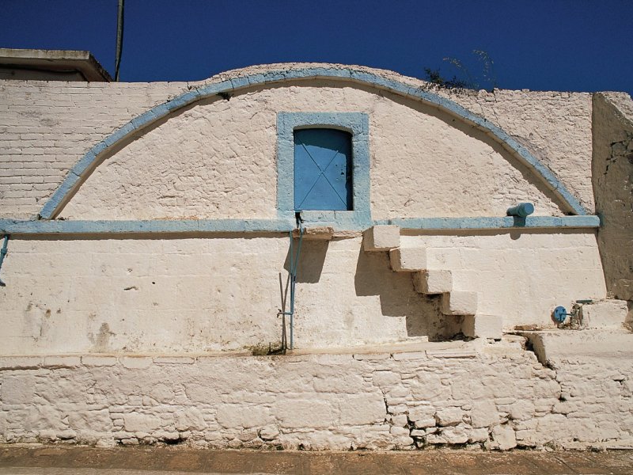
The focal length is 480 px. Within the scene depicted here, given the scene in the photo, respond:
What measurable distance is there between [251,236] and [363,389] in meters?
2.32

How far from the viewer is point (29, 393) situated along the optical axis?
5308mm

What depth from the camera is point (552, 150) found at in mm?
6660

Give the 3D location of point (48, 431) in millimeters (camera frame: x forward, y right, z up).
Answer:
(5278, -2908, -2103)

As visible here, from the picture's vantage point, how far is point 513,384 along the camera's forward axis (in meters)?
5.30

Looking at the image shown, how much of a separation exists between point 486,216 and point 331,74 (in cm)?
287

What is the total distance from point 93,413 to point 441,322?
420 cm

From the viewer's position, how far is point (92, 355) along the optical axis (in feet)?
18.0

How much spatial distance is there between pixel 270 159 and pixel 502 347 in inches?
148

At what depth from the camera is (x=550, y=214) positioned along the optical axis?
6545 mm

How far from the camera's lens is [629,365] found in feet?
17.6

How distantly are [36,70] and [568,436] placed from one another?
8798 millimetres

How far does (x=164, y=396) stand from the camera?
525 cm

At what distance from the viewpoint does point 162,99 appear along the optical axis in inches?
253

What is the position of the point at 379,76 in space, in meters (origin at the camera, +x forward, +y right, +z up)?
(6.60, 0.88, 2.24)

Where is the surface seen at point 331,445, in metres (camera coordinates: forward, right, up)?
(5.16, 0.16, -2.25)

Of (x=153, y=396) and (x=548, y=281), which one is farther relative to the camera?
(x=548, y=281)

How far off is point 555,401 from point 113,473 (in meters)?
4.67

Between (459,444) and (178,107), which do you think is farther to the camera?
(178,107)

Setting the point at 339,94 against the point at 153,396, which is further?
the point at 339,94

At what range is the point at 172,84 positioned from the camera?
21.2 ft
